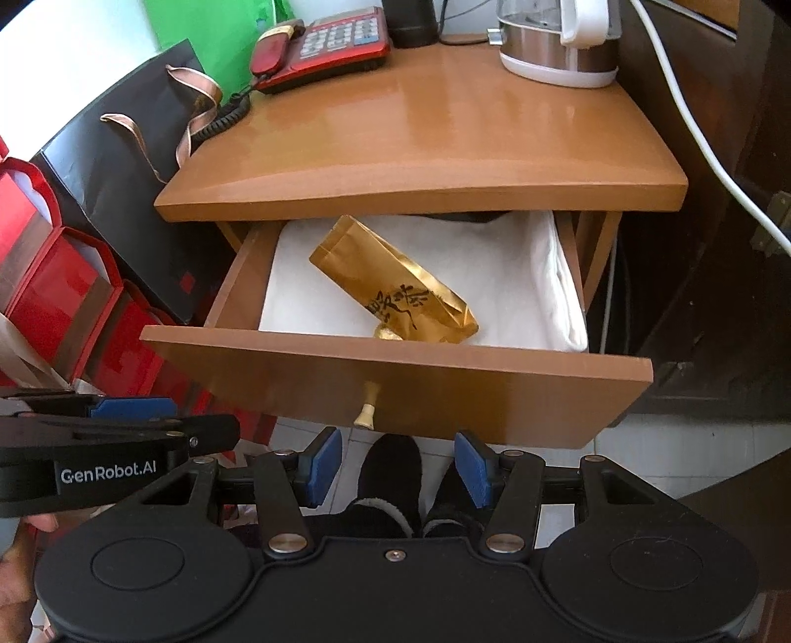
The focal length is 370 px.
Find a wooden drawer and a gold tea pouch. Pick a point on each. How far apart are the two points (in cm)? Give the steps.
Wooden drawer: pixel (517, 396), depth ≈ 21.4 cm
Gold tea pouch: pixel (405, 296), depth ≈ 28.9 cm
Offset in the image plane ≈ 9.9 cm
Depth offset = 28.9 - 21.4 = 7.5 cm
Total distance = sqrt(offset in the image plane^2 + depth offset^2) = sqrt(9.9^2 + 7.5^2) = 12.4 cm
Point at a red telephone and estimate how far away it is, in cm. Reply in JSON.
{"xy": [292, 54], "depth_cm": 32.2}
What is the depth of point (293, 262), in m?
0.374
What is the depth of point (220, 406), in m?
0.522
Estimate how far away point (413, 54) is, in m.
0.345
